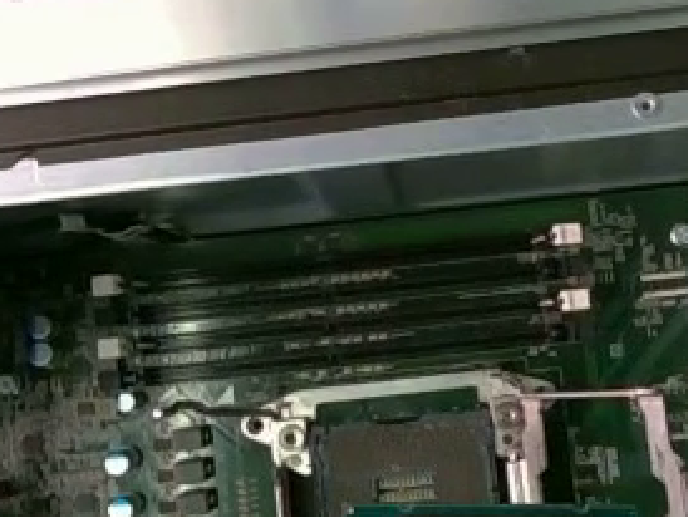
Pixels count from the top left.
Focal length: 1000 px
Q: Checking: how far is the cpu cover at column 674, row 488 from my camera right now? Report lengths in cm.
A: 26.1
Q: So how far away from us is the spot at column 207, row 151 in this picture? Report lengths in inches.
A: 7.3
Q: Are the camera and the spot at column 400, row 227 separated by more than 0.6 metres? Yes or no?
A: No.
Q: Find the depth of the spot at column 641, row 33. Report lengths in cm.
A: 17.9
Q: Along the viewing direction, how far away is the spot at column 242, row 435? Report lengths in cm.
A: 32.9
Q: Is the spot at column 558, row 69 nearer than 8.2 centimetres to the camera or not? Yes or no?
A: No.
